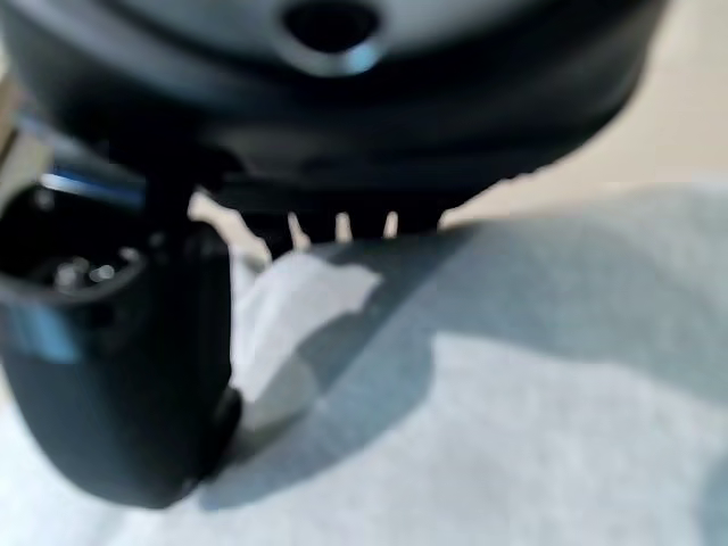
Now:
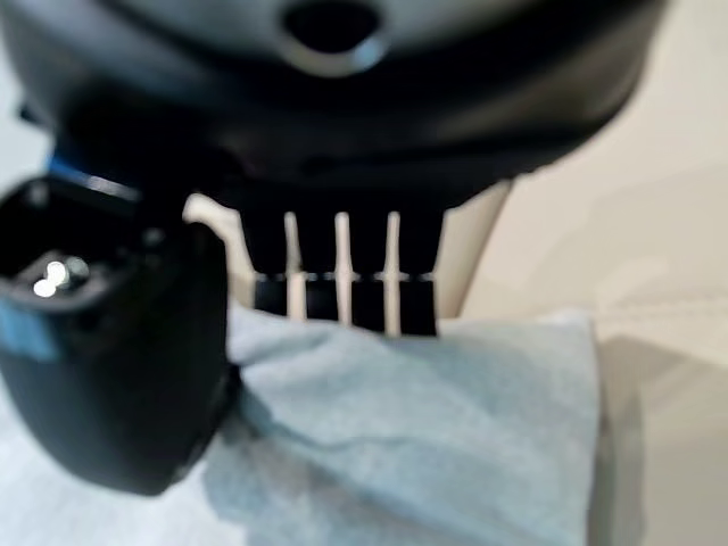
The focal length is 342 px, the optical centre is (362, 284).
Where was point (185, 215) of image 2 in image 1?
on the gripper
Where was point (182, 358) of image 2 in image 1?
on the gripper
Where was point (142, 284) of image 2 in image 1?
on the gripper
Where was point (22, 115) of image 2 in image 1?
on the gripper
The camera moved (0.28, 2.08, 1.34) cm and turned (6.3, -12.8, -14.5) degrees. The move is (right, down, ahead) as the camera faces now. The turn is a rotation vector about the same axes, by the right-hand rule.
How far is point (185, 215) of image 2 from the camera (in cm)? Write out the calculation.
Same point in image 1: it moves with the camera, so can't triangulate
Depth by eye ≈ 7.0 cm
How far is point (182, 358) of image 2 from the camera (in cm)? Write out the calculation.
Same point in image 1: it moves with the camera, so can't triangulate
Depth by eye ≈ 7.4 cm
